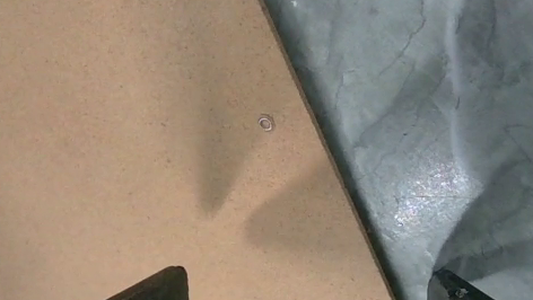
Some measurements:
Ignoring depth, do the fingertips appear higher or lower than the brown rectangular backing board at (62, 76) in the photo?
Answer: lower
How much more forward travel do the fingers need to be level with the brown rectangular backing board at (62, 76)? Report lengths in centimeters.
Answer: 4.6 centimetres
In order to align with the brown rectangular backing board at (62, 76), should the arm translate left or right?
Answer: left
